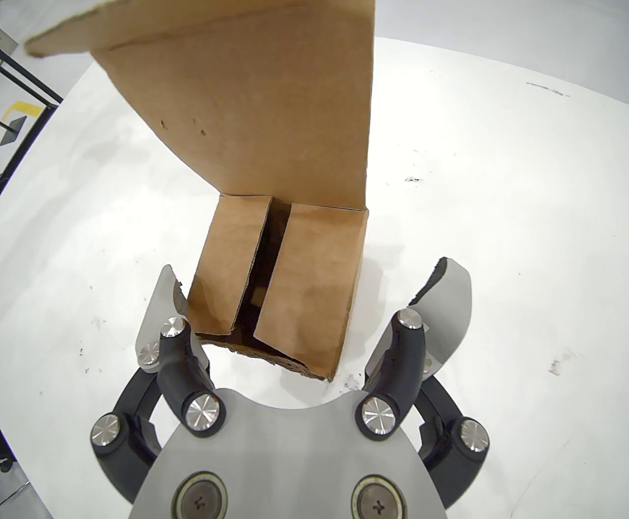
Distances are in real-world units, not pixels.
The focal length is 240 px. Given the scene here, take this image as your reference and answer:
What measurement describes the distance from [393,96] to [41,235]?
1.479 feet

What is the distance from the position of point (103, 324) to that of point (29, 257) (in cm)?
17.8

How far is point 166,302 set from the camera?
9.6 centimetres

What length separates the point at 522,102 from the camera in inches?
7.10

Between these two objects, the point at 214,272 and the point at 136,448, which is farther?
the point at 214,272

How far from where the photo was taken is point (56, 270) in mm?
274

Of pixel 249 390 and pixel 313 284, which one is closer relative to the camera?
pixel 313 284

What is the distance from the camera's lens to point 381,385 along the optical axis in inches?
2.53

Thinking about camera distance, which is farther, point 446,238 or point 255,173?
point 446,238

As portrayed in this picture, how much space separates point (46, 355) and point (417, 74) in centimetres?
48.3

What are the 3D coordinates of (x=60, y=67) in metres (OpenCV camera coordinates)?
(-1.932, -1.558, 1.755)

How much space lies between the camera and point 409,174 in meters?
0.193

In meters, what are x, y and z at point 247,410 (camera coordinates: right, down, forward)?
(-0.013, 0.040, 0.061)

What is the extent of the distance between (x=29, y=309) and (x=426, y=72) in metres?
0.510

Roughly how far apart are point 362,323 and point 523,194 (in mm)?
159

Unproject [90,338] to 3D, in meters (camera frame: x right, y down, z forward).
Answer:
(-0.210, 0.084, 0.236)

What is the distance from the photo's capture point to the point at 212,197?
9.43 inches

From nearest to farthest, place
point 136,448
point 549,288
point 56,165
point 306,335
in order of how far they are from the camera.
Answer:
1. point 136,448
2. point 306,335
3. point 549,288
4. point 56,165

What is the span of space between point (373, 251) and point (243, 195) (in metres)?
0.113

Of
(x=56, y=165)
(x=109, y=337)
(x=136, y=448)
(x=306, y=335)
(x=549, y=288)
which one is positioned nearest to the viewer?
(x=136, y=448)

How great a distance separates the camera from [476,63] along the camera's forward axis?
0.200 m

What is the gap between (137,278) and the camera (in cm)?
23.9

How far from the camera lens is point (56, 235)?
28.8cm
